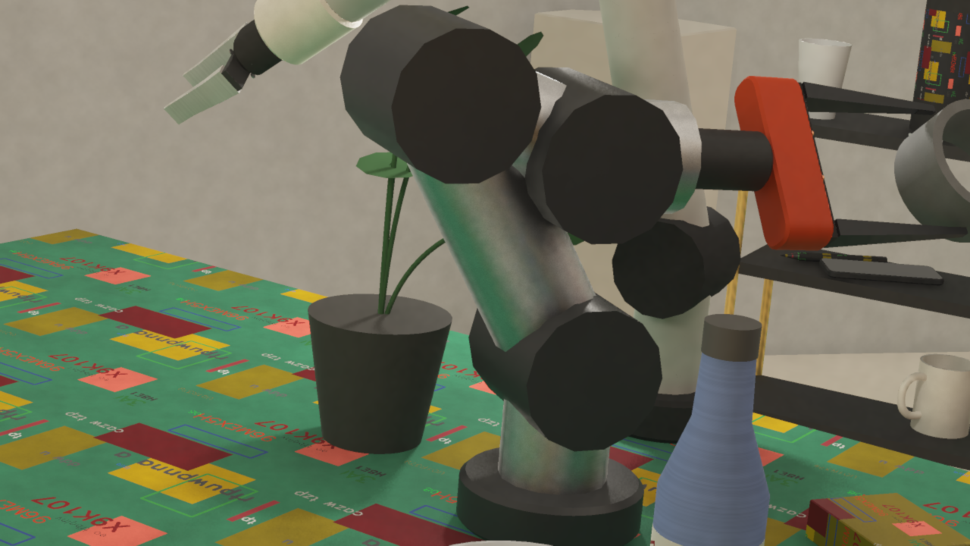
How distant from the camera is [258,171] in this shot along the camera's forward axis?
4193 mm

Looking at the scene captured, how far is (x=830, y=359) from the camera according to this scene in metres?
4.72

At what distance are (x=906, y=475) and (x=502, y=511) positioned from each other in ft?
1.25

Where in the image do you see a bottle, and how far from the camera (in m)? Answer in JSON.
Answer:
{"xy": [717, 449], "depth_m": 0.975}

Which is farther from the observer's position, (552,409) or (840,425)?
(840,425)

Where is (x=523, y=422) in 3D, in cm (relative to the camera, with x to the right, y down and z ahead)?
(2.6, 10.0, 125.8)

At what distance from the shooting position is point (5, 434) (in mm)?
1388

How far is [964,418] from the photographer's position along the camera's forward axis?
2.36m

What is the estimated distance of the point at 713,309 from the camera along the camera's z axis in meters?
4.64

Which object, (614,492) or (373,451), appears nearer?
(614,492)

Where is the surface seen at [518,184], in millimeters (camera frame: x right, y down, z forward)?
(21, -56, 1192)

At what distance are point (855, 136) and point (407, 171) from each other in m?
1.02

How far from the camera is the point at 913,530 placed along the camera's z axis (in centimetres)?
126.9

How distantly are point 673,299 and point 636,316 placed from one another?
0.05 m

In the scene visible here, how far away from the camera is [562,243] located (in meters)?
1.22

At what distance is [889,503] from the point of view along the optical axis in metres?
1.31

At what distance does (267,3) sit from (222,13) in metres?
2.53

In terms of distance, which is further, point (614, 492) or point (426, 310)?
point (426, 310)
